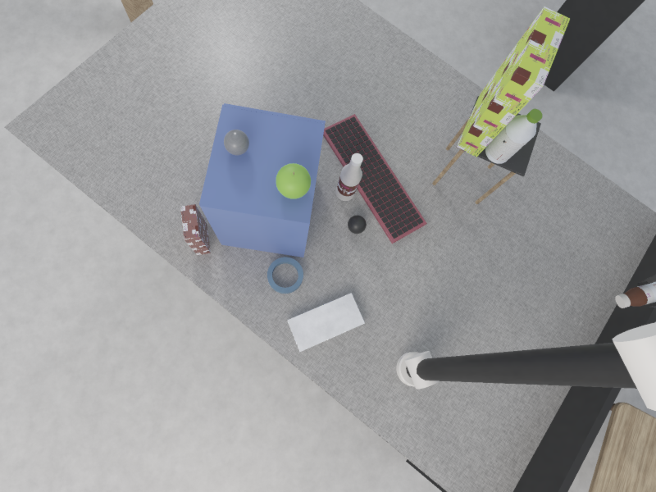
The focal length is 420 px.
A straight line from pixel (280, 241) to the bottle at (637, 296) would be 3 feet long.
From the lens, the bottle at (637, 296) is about 3 feet away.
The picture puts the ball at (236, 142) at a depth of 3 feet.
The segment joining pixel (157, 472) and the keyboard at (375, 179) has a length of 5 feet.
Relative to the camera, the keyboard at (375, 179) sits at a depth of 4 feet.
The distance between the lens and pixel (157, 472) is 6 feet.
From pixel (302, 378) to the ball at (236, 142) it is 4 feet.
